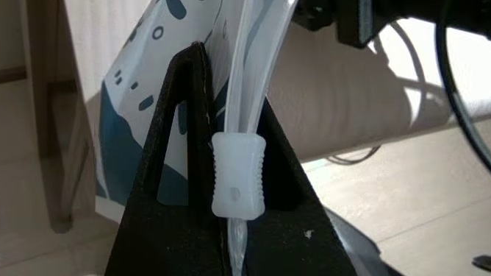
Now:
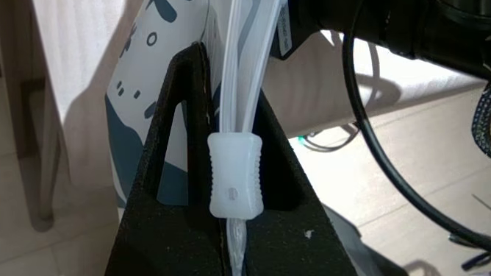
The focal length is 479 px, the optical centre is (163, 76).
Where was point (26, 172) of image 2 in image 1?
[46, 173]
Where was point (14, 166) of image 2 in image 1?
[35, 167]
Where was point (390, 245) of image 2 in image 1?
[409, 263]
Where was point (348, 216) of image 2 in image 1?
[367, 231]
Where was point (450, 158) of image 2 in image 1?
[475, 176]
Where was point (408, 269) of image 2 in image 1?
out of view
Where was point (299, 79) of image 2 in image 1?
[327, 103]
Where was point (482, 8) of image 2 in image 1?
moved
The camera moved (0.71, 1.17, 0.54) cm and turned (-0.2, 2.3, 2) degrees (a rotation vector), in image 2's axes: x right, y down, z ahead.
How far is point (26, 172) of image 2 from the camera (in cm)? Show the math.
Same point in image 1: (46, 173)
Lens distortion: small
Without the rotation = (46, 173) rotated by (0.2, -2.3, -2) degrees = (29, 177)
Disparity in y = 177 - 172 = 5 px, too small to triangulate
Depth ≈ 100.7 cm
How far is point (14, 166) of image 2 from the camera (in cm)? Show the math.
Same point in image 1: (35, 167)
Lens distortion: small
Without the rotation = (35, 167) rotated by (0.2, -2.3, -2) degrees = (18, 171)
Disparity in y = 171 - 166 = 5 px, too small to triangulate
Depth ≈ 101.1 cm
